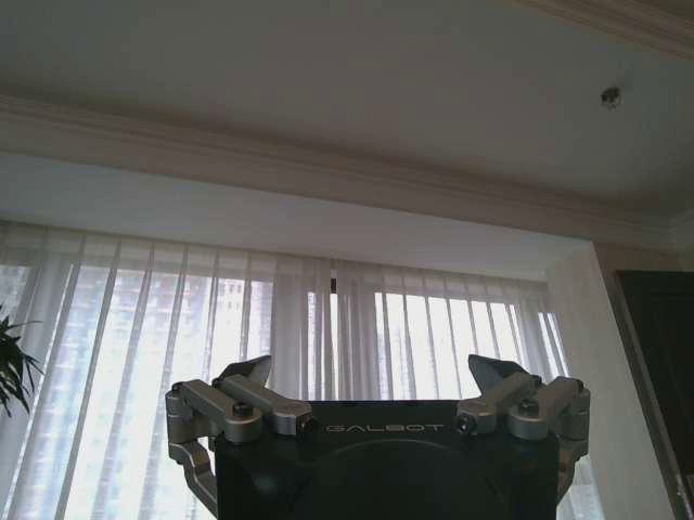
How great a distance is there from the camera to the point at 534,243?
8.204 ft

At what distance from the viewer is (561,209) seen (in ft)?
8.184

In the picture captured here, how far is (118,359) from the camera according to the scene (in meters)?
2.254

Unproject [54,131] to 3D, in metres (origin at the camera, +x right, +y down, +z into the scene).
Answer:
(-1.195, -0.536, 1.734)

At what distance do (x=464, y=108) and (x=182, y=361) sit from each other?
1920 mm

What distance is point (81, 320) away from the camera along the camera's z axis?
2276mm

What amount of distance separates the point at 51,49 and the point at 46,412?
1635 mm

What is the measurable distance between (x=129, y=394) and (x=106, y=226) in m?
0.892

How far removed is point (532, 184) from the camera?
94.07 inches

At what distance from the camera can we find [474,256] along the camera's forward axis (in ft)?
8.868

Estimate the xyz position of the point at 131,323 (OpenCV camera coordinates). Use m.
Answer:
(-1.192, 0.330, 2.346)

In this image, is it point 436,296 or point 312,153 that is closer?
point 312,153

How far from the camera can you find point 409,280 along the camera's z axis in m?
3.057

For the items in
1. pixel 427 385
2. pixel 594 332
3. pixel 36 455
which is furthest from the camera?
pixel 427 385

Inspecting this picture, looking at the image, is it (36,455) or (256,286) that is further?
(256,286)

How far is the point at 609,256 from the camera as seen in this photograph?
97.07 inches

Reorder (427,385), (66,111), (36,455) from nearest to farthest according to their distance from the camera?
1. (66,111)
2. (36,455)
3. (427,385)

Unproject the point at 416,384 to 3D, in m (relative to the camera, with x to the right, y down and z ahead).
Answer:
(0.439, 0.778, 2.758)

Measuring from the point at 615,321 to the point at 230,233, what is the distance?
7.009ft

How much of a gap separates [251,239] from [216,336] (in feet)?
1.936

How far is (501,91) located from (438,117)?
10.74 inches

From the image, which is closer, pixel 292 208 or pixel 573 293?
pixel 292 208

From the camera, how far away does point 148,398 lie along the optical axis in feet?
7.288
